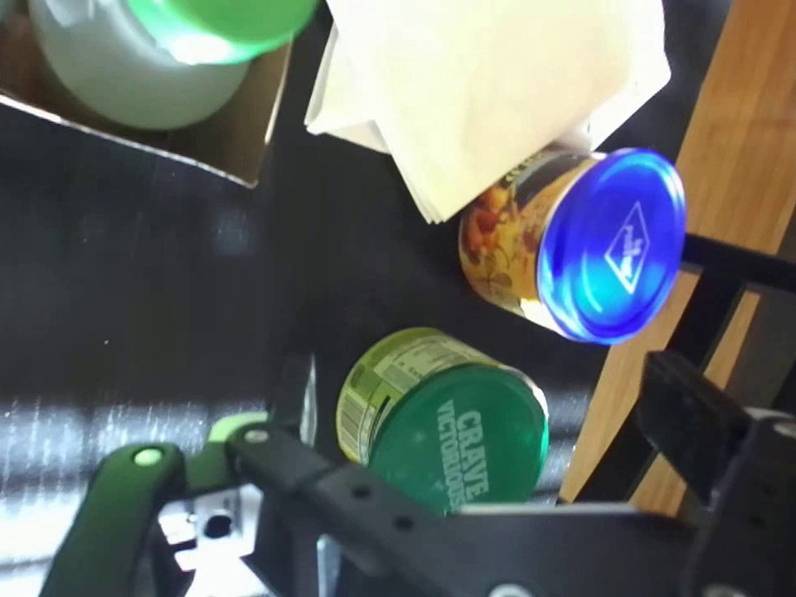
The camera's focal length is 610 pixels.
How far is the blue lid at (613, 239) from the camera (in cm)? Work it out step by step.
Physical size ≈ 8.5 cm
Edges: (588, 341), (636, 149)
Size in pixels = √((636 − 588)² + (341 − 149)²) = 198 px
Depth = focal length × physical size / size in pixels = 610 × 8.5 / 198 = 26.2 cm
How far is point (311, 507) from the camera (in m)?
0.090
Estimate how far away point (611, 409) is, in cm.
157.5
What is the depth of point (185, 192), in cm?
24.3
